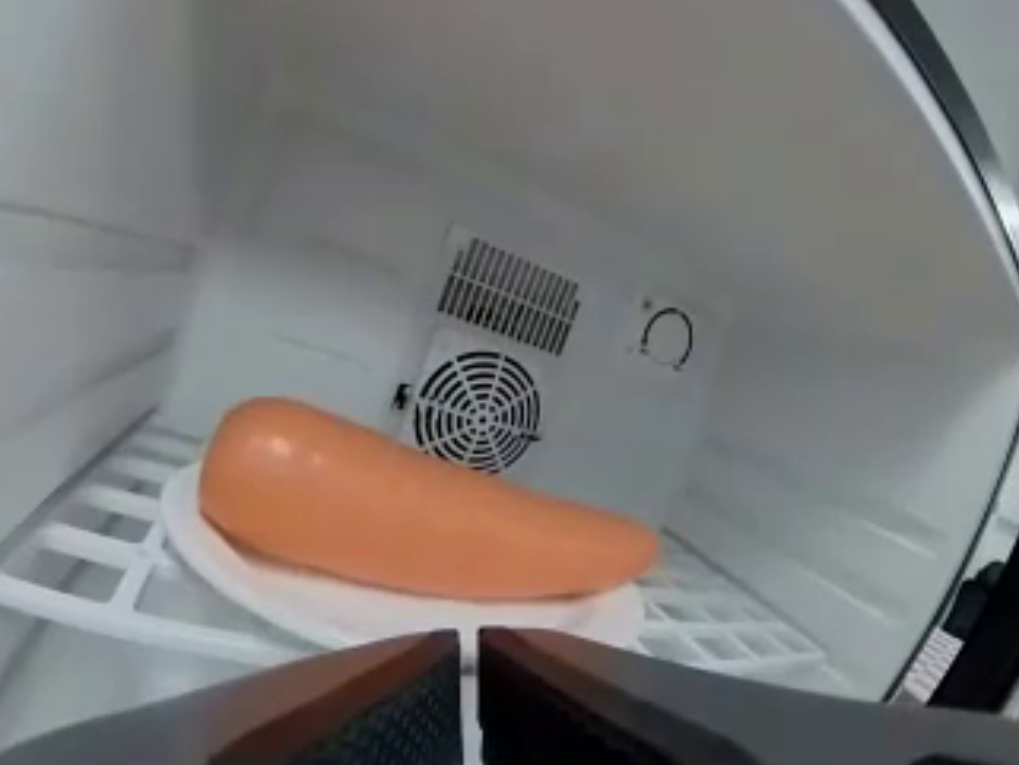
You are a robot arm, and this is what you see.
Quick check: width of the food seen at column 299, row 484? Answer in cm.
3.8 cm

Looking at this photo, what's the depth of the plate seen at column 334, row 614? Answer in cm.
12.9 cm

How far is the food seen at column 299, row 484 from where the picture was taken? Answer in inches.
4.7 in

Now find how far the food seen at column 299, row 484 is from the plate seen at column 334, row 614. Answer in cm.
4.2 cm

